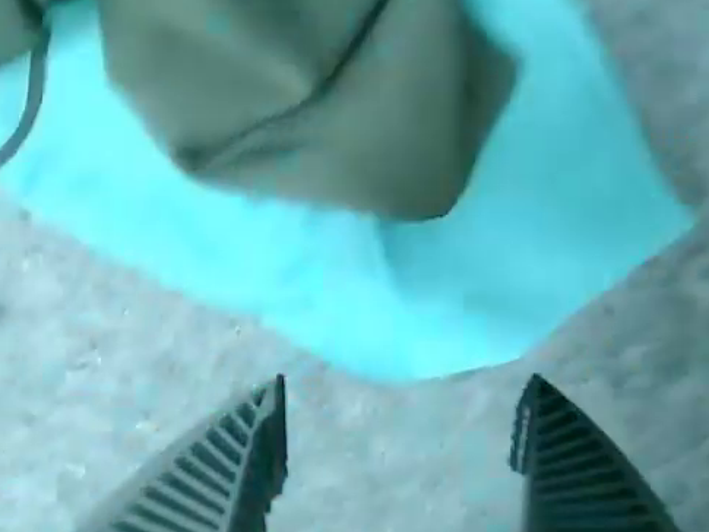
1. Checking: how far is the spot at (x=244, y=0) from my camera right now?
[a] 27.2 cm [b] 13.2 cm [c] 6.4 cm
b
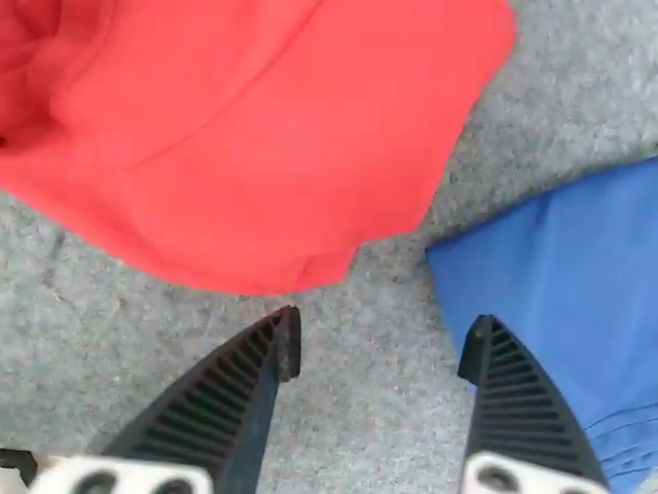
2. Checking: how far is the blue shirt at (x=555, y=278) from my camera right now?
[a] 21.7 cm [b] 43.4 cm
a
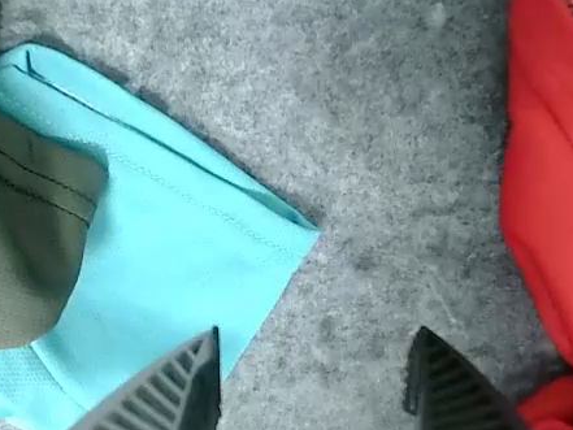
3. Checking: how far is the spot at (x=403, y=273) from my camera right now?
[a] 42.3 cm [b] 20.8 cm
b
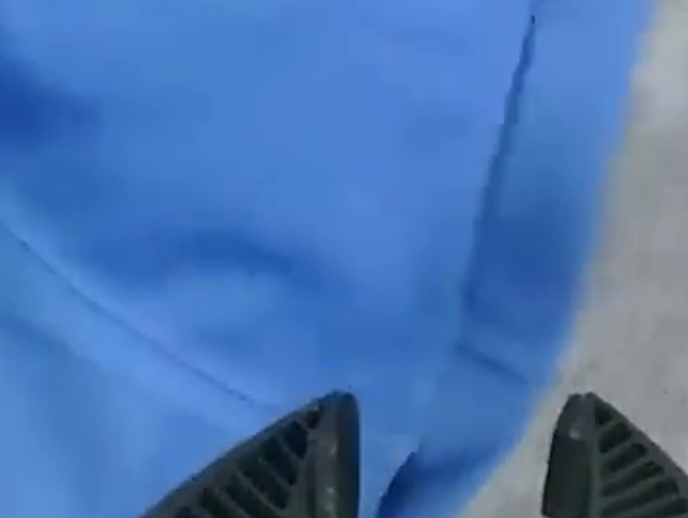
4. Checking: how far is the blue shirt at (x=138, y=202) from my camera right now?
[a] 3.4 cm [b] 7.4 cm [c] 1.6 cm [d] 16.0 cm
d
